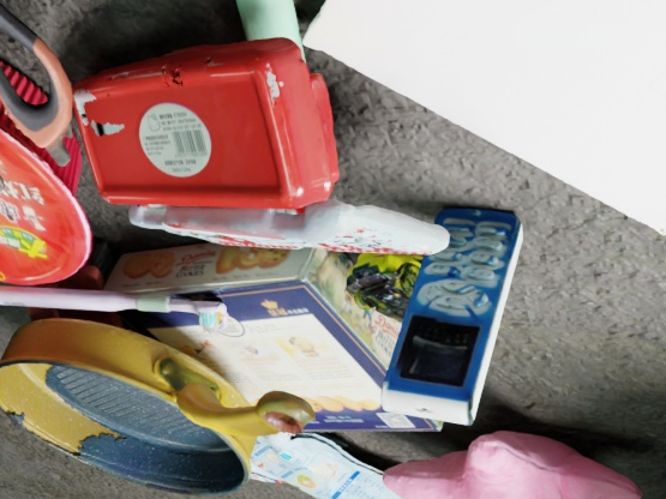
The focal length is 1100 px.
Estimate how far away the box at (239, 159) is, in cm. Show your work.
Endpoints: (75, 88), (447, 246)
Real size ≈ 20.7 cm
Apparent size = √((447 − 75)² + (246 − 88)²) = 404 px
Depth = focal length × real size ÷ apparent size = 1100 × 20.7 ÷ 404 = 56.4 cm
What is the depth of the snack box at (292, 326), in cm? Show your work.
Endpoints: (105, 282), (408, 299)
Real size ≈ 21.0 cm
Apparent size = √((408 − 105)² + (299 − 282)²) = 303 px
Depth = focal length × real size ÷ apparent size = 1100 × 21.0 ÷ 303 = 76.2 cm
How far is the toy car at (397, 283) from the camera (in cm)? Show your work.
Endpoints: (346, 290), (478, 290)
Real size ≈ 8.0 cm
Apparent size = 478 − 346 = 132 px
Depth = focal length × real size ÷ apparent size = 1100 × 8.0 ÷ 132 = 66.7 cm
